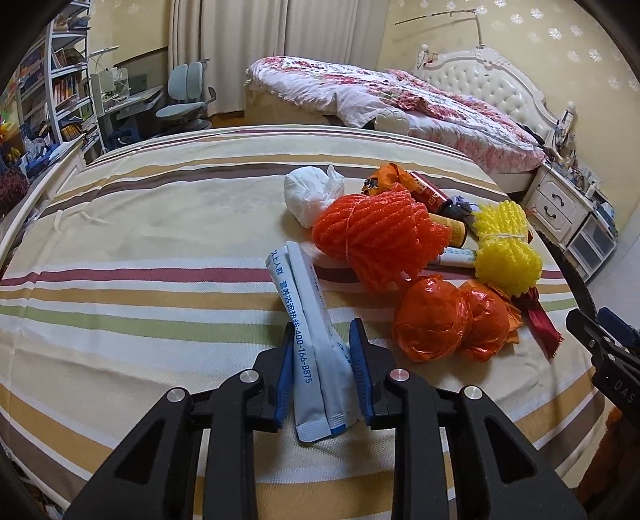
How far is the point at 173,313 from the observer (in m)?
0.129

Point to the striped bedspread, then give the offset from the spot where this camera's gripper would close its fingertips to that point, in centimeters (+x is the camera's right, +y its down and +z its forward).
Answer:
[140,260], offset (-14.0, -4.1, 2.0)

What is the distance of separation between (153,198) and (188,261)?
0.115 metres

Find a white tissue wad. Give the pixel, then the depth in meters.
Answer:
[312,192], 0.168 meters

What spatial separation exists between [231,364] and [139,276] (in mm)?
100

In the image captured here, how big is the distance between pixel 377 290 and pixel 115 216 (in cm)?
25.8

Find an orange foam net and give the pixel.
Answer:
[376,236]

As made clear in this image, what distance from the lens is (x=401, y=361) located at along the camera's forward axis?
126 mm

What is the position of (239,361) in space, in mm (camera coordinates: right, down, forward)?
(-44, 48, 117)

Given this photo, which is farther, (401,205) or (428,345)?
(401,205)

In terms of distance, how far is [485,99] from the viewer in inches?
60.79

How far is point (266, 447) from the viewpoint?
3.58 inches

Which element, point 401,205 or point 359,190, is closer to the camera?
point 401,205

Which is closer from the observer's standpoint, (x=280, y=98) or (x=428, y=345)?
(x=428, y=345)

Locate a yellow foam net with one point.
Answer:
(506, 252)

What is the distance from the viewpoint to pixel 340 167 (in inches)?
10.37

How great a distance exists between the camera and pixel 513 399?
4.25 inches

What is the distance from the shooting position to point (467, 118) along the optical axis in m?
0.773

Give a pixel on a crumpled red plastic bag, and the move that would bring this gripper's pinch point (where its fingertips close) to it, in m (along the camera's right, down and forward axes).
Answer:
[440, 320], offset (0.055, -0.011, -0.028)

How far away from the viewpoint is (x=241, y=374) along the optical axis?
0.255ft

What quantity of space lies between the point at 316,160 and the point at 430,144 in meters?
0.261

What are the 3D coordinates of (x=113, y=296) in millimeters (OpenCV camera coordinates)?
(-150, 19, 128)
